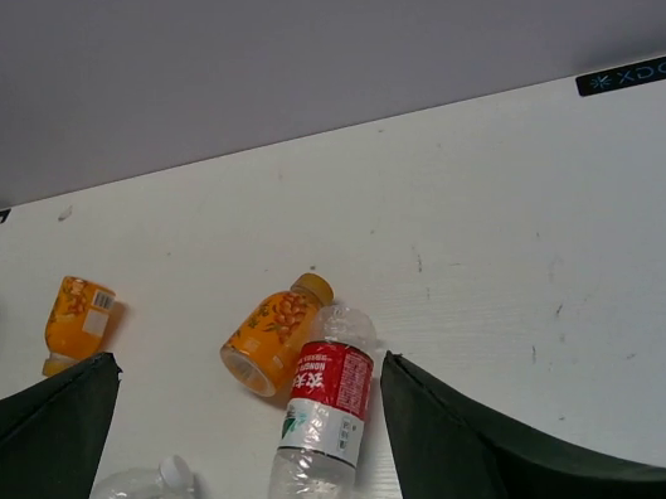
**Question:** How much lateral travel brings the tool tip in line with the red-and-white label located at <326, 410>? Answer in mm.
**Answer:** 49 mm right.

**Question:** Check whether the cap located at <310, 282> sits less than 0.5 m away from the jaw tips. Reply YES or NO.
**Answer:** YES.

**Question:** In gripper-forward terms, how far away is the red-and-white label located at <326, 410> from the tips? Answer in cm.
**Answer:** Approximately 9.6 cm.

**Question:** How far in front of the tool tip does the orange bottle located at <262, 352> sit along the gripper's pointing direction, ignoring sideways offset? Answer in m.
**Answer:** Approximately 0.154 m.

